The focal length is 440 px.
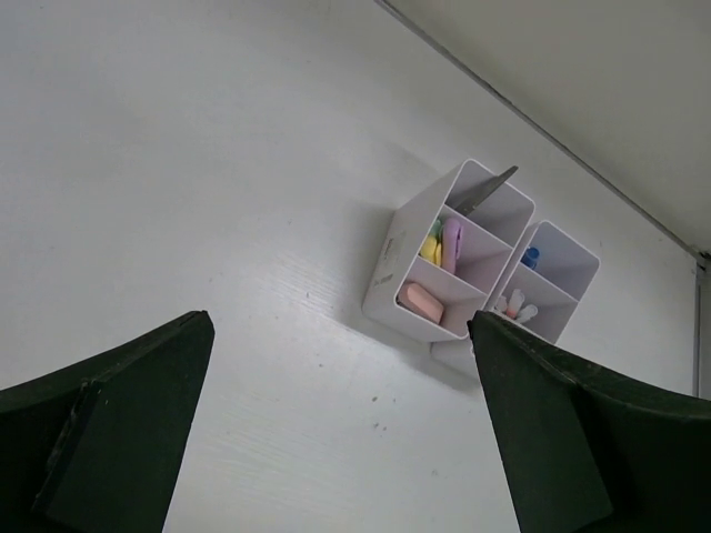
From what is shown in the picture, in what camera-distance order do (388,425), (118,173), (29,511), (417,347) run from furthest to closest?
(417,347)
(388,425)
(118,173)
(29,511)

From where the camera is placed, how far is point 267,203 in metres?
0.455

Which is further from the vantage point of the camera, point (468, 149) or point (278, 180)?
point (468, 149)

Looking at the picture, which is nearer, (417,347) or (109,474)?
(109,474)

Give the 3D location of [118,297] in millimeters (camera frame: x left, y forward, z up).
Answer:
(208, 373, -21)

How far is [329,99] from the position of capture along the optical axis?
1.706 feet

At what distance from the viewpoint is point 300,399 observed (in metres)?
0.425

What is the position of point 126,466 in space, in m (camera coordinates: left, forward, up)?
(0.052, 0.095, -0.043)

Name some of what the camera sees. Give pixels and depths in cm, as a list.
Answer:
- containers (391, 261): 45.8 cm

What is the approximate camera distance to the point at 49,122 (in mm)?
379

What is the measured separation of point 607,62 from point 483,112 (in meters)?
0.168

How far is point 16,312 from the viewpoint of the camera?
1.112 ft

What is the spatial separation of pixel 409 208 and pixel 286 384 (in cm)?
23.0

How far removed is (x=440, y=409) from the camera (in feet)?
1.619

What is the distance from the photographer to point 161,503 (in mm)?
112

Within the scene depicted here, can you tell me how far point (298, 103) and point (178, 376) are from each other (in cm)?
44.0

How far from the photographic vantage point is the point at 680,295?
77.0 cm

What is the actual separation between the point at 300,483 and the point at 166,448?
1.081 feet
